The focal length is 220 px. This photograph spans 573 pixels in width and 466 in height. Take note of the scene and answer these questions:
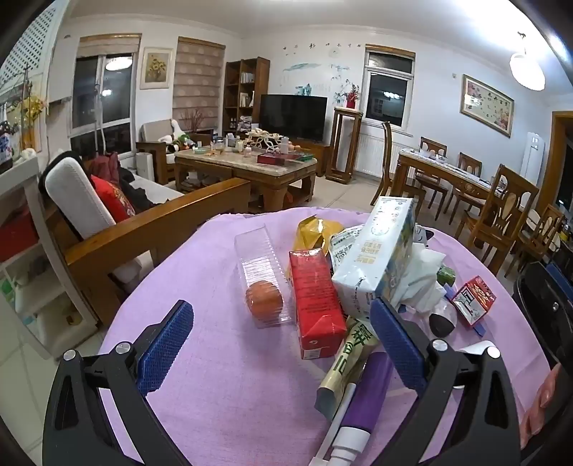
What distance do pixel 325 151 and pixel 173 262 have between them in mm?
3257

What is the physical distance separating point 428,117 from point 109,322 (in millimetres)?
4032

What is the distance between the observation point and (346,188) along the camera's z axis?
2923 mm

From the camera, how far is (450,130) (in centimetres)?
230.4

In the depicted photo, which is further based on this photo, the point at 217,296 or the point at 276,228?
the point at 276,228

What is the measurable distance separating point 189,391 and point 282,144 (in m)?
2.100

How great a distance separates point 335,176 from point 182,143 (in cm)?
227.0

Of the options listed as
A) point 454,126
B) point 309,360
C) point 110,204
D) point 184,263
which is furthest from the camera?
point 454,126

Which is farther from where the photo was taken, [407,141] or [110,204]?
[407,141]

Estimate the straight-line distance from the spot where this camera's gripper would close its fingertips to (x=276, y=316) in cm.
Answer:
8.4

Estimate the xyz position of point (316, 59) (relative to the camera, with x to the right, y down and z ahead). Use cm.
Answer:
(57.8, -308.6, 283.0)

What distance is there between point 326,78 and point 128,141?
332.6 centimetres

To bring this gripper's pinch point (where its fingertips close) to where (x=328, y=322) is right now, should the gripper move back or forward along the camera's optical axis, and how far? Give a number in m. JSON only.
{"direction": "forward", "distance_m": 0.029}

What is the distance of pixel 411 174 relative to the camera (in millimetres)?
2588

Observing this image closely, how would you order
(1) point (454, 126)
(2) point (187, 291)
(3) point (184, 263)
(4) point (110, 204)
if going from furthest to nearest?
(1) point (454, 126) > (4) point (110, 204) > (3) point (184, 263) > (2) point (187, 291)

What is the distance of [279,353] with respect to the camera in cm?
18.2

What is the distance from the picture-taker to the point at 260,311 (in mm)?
196

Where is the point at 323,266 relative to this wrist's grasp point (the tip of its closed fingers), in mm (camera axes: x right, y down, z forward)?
(39, -10, 72)

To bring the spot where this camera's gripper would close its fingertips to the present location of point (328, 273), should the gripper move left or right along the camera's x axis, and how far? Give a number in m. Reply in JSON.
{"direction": "right", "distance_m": 0.043}

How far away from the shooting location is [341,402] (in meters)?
0.124

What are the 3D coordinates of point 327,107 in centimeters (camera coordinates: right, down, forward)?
(74.0, -216.7, 311.5)

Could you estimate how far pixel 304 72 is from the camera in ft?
9.962

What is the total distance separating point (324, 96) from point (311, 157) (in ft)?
6.174

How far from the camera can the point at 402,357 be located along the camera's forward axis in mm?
72

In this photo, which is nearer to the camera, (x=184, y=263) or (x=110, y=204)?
(x=184, y=263)

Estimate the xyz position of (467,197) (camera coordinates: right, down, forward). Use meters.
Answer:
(2.575, -0.589, 2.228)

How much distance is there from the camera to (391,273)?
17.1cm
